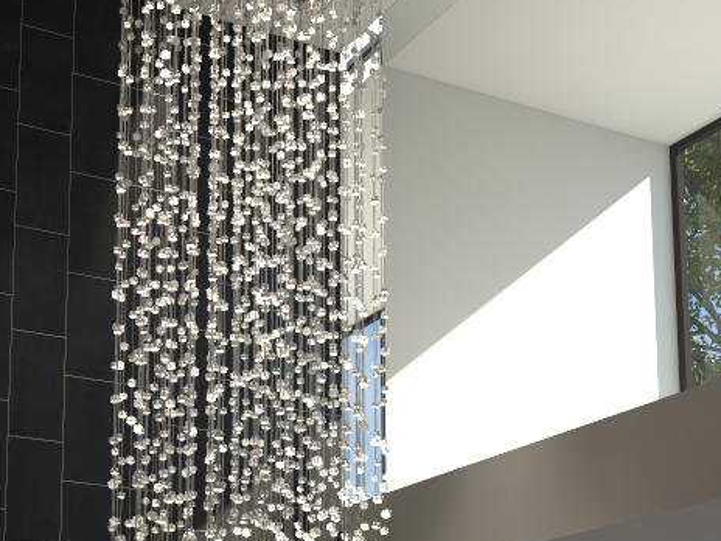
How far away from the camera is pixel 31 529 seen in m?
6.48

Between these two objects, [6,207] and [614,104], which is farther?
[614,104]

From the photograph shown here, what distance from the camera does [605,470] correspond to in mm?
6224

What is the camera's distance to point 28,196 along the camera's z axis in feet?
23.3

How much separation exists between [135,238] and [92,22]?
3.97ft

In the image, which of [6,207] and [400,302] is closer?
[6,207]

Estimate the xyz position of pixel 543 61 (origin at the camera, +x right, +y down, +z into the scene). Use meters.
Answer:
(1.06, -1.19, 8.73)

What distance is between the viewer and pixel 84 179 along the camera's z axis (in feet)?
24.0

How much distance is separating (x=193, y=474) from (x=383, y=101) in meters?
2.73

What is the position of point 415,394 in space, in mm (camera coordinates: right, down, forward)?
(328, 723, 8031)

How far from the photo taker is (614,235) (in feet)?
30.5

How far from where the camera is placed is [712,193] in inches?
370

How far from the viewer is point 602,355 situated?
29.3ft

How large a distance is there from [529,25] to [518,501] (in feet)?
9.80

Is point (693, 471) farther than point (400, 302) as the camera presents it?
No

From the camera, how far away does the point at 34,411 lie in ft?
22.0

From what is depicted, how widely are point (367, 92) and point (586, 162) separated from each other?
5.51 ft

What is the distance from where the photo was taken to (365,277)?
26.6 ft

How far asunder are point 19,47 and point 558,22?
3.07 metres

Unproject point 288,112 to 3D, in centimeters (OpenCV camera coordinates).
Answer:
(-35, -72, 668)

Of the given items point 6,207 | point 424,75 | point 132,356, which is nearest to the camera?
point 132,356

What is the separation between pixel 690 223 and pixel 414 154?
211cm

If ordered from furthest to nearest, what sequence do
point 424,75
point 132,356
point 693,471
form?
point 424,75 > point 132,356 > point 693,471
